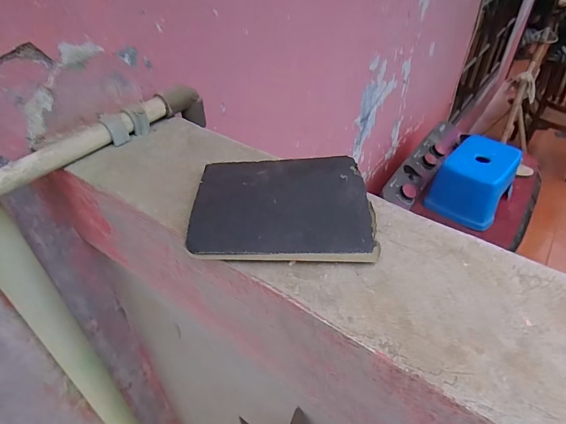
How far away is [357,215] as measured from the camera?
0.30 meters

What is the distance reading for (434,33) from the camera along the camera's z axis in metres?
1.33

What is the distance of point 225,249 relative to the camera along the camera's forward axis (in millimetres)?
271

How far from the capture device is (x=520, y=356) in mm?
219

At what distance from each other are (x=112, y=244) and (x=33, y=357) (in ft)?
0.69

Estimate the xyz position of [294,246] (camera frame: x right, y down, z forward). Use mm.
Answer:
(9, 25, 278)

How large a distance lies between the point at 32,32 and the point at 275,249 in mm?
324

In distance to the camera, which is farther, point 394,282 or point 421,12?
point 421,12

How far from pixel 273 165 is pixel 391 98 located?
1060 millimetres

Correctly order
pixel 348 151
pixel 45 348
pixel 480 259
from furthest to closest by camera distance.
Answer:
pixel 348 151
pixel 45 348
pixel 480 259

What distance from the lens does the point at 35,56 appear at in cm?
37.6

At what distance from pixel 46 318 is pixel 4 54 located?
31.1 cm

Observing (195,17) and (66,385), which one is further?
(66,385)

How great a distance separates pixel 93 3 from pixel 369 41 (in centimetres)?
72.3

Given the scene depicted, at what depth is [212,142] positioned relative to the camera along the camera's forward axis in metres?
0.40

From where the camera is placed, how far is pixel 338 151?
104.9cm

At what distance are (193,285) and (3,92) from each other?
10.28 inches

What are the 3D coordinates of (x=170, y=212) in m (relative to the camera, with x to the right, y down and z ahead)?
(-0.096, 0.000, 0.321)

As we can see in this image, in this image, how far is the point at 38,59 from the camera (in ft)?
1.25

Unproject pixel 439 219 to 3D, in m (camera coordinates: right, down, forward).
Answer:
(0.490, 0.024, 1.181)

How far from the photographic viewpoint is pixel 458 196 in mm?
1138

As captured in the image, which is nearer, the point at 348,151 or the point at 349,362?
the point at 349,362

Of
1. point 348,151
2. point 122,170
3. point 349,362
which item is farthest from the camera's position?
point 348,151
